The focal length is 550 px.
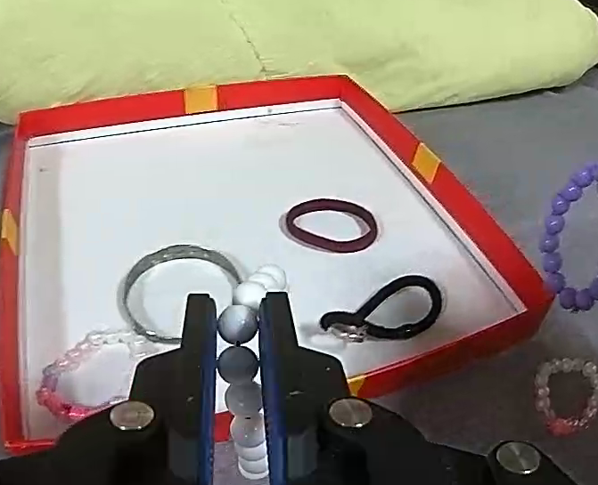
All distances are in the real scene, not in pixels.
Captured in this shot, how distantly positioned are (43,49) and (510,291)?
0.35 metres

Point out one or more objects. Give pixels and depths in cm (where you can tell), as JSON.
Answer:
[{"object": "pink bead bracelet", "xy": [86, 373]}, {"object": "small pink bracelet", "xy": [569, 395]}, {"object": "black hair tie", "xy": [385, 311]}, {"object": "white floor", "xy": [192, 181], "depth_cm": 35.8}, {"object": "white bead bracelet", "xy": [243, 363]}, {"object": "green rolled quilt", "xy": [159, 12], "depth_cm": 36.7}]

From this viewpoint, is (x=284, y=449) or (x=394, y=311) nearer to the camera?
(x=284, y=449)

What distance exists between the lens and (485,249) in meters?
0.32

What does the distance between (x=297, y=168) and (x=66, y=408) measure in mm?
225

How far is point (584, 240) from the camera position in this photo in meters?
0.36

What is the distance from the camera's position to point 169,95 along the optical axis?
0.40 meters

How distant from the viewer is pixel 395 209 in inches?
13.89

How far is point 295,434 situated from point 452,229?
0.28 metres

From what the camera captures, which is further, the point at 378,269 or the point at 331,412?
the point at 378,269

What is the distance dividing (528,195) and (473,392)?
0.19 m

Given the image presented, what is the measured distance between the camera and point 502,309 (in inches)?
11.52

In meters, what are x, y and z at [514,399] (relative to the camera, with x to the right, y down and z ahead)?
(0.109, 0.081, 0.253)

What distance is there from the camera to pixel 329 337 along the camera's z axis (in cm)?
27.2

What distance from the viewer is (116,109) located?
1.266 ft

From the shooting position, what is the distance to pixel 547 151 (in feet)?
1.47

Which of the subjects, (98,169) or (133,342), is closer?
(133,342)

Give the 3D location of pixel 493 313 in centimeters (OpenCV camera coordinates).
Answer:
(10.8, 4.1, 28.9)
